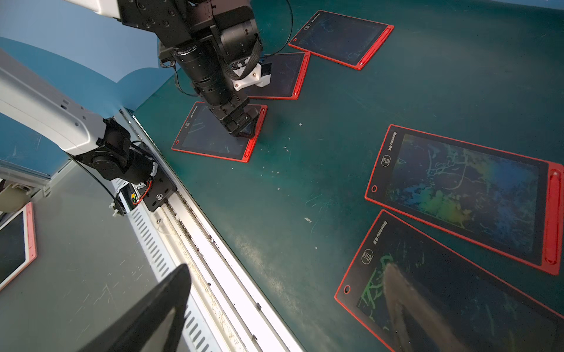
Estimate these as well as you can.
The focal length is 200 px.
measured fingertip distance to the writing tablet located at (488, 194) = 13.9 inches.
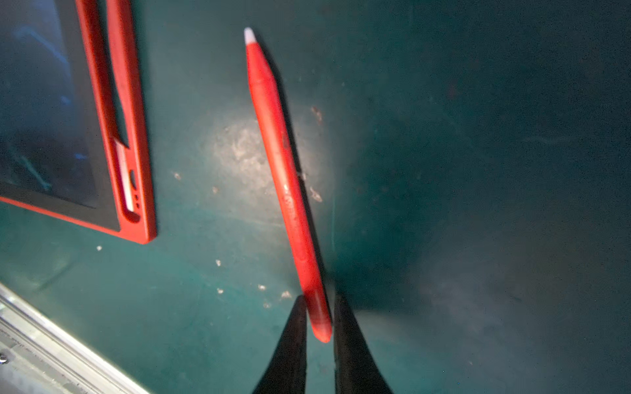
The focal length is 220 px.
measured fingertip distance to the red stylus located at (264, 89) = 3.3 inches.
